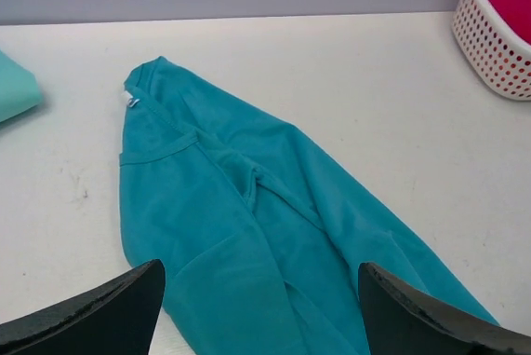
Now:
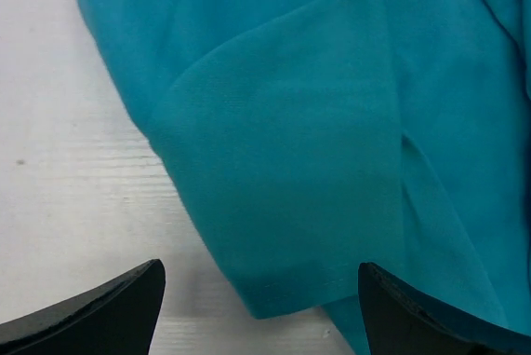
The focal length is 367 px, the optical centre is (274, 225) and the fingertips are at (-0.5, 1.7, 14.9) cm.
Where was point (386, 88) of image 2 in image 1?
[271, 263]
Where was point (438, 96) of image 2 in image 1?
[299, 262]
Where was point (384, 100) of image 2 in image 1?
[271, 269]
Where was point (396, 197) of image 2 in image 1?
[289, 311]
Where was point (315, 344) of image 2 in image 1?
out of view
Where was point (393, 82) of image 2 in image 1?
[274, 261]
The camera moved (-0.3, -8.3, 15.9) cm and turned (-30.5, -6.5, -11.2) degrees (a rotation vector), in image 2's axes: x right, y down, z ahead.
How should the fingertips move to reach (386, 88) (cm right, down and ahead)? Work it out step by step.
Match in image 1: (271, 263)
Lens distortion: small
Without the rotation = (271, 263) rotated by (30.5, 6.5, 11.2) degrees = (328, 61)
Disparity in x = 328 - 386 = -58 px
Pixels from centre = 328 - 274 = 54 px
Depth = (focal length · move right - pixels from centre · move ahead) / disparity = (367 · (-0.3) - 54 · 15.9) / (-58) = (-110.1 - 858.6) / (-58) = -968.7 / (-58) = 16.7 cm
Right of the camera = (x - centre x) · depth / focal length = (386 - 274) · 16.7 / 367 = 5.1 cm
Down from the camera = (y - centre y) · depth / focal length = (88 - 225) · 16.7 / 367 = -6.2 cm
From the fingertips = (right, down, depth) - fingertips = (5.1, -6.2, 16.7) - (-0.5, 1.7, 14.9) = (5.6, -7.9, 1.8) cm
Would the fingertips close on that exact spot? no
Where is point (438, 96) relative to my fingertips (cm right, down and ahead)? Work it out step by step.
Match in image 1: (299, 262)
Lens distortion: small
Without the rotation = (299, 262) rotated by (30.5, 6.5, 11.2) degrees = (359, 66)
Disparity in x = 359 - 438 = -79 px
Pixels from centre = 359 - 274 = 85 px
Depth = (focal length · move right - pixels from centre · move ahead) / disparity = (367 · (-0.3) - 85 · 15.9) / (-79) = (-110.1 - 1351.5) / (-79) = -1461.6 / (-79) = 18.5 cm
Right of the camera ≈ 8.4 cm
Down from the camera ≈ -6.6 cm
From the fingertips = (right, down, depth) - fingertips = (8.4, -6.6, 18.5) - (-0.5, 1.7, 14.9) = (8.9, -8.3, 3.6) cm
Would the fingertips close on that exact spot? no
